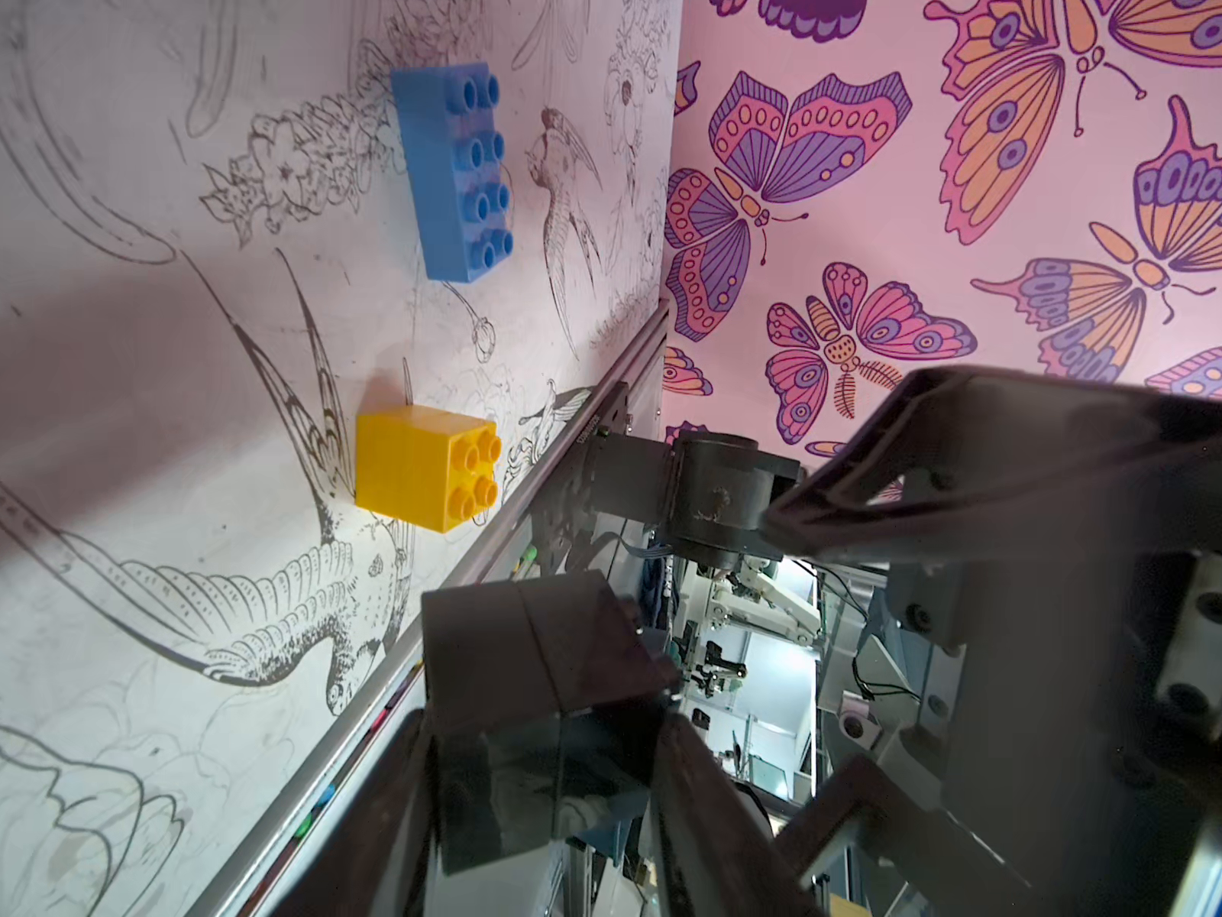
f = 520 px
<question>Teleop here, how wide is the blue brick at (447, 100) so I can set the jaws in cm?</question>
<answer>Just about 3.3 centimeters.</answer>
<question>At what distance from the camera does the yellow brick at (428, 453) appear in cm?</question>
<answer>Looks like 17.0 centimeters.</answer>
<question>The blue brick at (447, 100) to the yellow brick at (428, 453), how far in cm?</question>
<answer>Somewhere around 10.6 centimeters.</answer>
